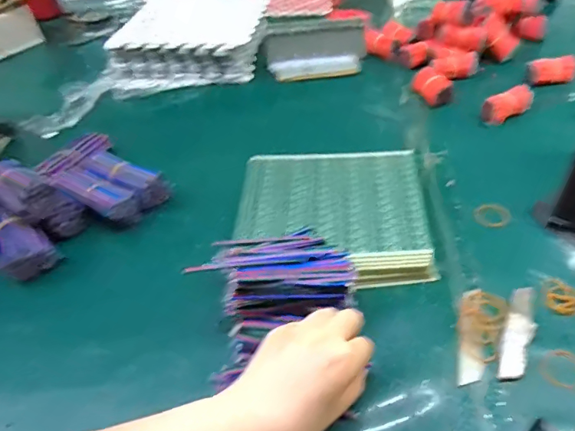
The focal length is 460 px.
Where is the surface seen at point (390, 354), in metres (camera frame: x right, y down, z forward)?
(0.091, 0.122, 0.393)

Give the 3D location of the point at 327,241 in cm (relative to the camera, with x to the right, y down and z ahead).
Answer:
(4.1, 2.6, 45.1)

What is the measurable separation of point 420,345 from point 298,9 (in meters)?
0.801

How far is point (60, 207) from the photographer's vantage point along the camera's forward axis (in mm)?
516

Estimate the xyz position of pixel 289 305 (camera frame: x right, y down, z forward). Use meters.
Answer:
(0.003, 0.076, 0.385)

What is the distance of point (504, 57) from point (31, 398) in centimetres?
76.2

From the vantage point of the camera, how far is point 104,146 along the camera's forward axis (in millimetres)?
635

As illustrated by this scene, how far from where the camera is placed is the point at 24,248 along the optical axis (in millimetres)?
502

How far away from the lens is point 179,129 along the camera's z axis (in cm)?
74.1

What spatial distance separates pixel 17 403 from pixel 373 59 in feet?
2.205

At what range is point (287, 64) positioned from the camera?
0.750 m

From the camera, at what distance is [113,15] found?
1.008 m

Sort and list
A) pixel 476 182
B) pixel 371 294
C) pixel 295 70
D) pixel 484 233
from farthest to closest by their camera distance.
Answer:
pixel 295 70
pixel 476 182
pixel 484 233
pixel 371 294

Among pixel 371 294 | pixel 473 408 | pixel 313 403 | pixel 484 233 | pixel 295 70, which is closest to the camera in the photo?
pixel 313 403

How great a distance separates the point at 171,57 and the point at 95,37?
0.256 meters

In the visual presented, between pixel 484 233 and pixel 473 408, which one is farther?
pixel 484 233

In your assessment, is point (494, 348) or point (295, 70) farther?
point (295, 70)

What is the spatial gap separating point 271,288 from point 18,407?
23.3cm

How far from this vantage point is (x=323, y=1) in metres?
1.006

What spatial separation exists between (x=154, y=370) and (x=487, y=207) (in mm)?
380

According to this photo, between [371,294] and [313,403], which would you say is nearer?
[313,403]

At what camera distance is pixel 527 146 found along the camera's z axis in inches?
22.31

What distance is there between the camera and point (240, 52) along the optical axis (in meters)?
0.757
